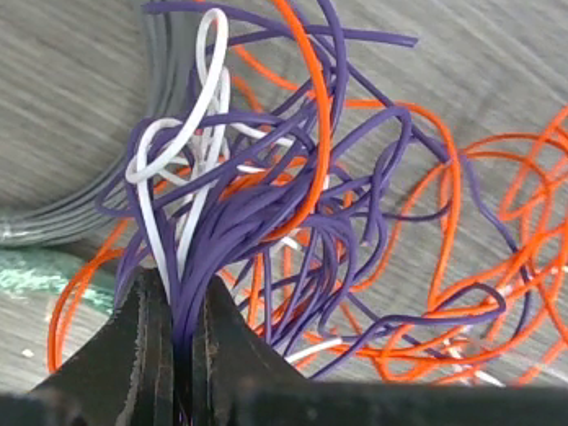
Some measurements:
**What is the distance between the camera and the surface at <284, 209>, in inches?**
That's 5.3 in.

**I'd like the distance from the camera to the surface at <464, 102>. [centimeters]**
It's about 24.4 cm away.

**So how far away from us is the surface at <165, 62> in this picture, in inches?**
Its depth is about 7.7 in.

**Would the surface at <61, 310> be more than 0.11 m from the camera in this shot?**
Yes

